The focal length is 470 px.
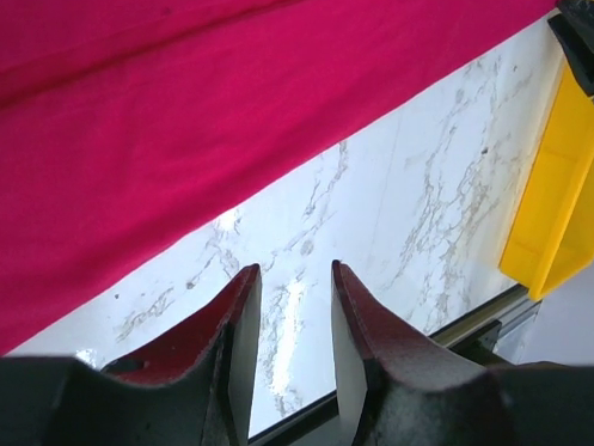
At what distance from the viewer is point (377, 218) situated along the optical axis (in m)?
0.388

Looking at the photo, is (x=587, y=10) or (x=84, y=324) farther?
(x=587, y=10)

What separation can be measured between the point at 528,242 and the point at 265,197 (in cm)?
43.7

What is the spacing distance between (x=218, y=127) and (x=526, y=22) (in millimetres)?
330

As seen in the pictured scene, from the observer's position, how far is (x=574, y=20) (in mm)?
424

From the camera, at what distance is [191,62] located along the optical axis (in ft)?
0.714

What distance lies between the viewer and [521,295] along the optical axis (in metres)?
0.760

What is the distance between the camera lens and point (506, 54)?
43.0cm

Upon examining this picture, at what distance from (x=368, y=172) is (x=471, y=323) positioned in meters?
0.384

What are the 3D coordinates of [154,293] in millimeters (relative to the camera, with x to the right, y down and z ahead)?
(-79, 39, 263)

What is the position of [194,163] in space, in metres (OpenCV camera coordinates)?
(-0.053, -0.031, 0.241)

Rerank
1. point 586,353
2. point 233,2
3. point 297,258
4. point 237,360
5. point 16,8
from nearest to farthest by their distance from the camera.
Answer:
point 237,360
point 16,8
point 233,2
point 297,258
point 586,353

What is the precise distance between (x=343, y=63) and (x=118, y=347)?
0.211 m

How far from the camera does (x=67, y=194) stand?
0.203 m

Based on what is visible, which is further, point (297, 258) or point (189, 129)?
point (297, 258)

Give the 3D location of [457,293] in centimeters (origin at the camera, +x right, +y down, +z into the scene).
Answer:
(19.6, 8.6, 57.2)

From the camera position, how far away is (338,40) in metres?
0.275

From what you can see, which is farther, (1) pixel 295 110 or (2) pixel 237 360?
(1) pixel 295 110

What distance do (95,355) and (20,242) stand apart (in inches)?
3.28

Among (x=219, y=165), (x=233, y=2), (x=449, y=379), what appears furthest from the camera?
(x=219, y=165)

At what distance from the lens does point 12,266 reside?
199 mm

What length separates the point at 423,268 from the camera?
1.582 ft

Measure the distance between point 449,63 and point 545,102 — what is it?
241mm
